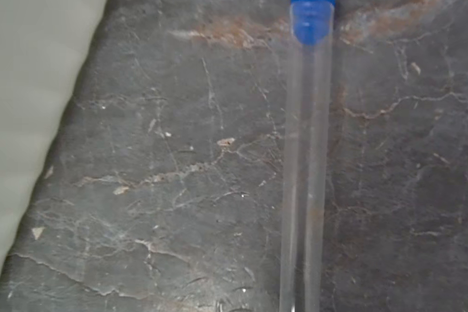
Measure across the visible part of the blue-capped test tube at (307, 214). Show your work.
Actual size ~ 1.6 cm
Edge pixels: (282, 213), (323, 215)
Size in the image = sqrt((323 - 282)**2 + (215 - 213)**2) = 41 px
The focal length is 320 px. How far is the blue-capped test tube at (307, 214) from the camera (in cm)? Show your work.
Distance = focal length * actual size / size in the image = 320 * 1.6 / 41 = 12.5 cm
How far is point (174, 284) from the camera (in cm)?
12.9
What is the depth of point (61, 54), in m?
0.11
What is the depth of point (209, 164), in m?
0.13
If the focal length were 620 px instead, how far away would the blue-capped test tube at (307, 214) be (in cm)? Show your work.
Distance = focal length * actual size / size in the image = 620 * 1.6 / 41 = 24.2 cm
